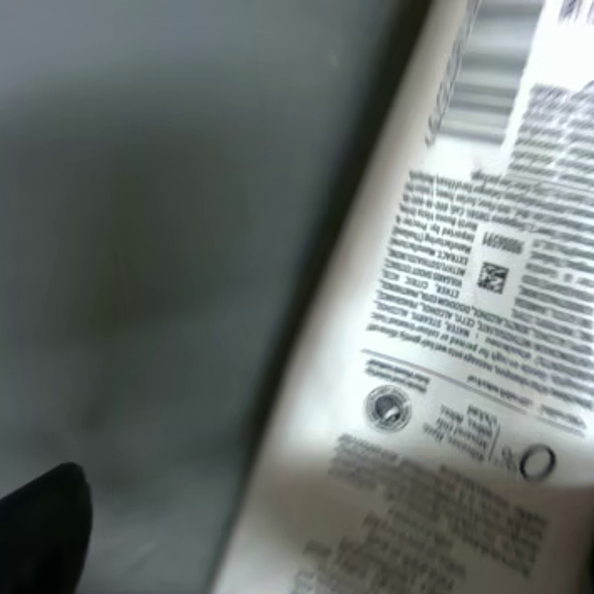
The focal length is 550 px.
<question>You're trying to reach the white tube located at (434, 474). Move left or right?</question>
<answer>right</answer>
